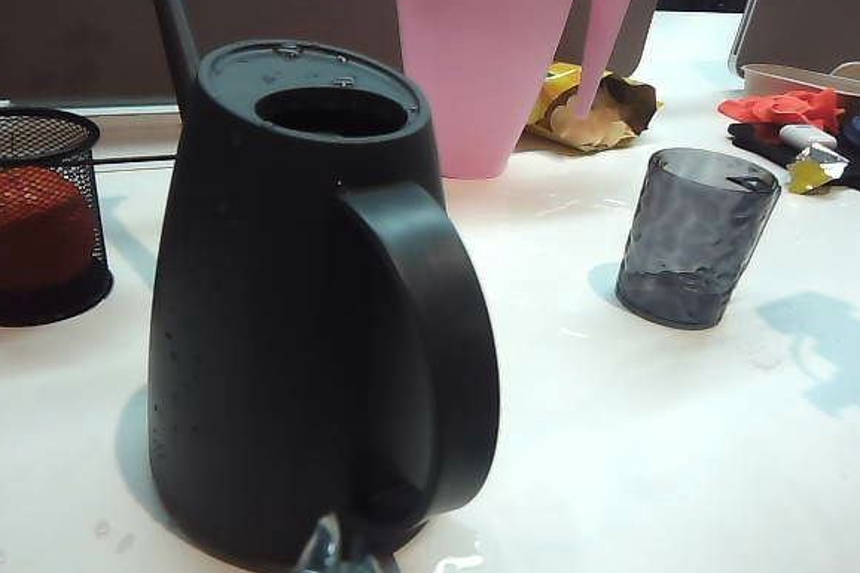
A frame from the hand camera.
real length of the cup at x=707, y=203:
12 cm
